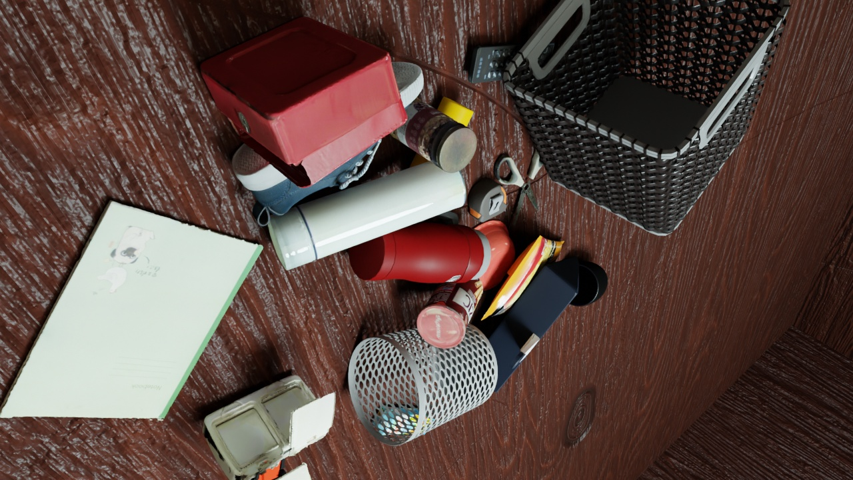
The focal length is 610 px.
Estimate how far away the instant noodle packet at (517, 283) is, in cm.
104.7
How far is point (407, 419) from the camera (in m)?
1.057
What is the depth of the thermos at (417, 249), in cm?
84.0
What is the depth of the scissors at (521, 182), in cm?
96.1
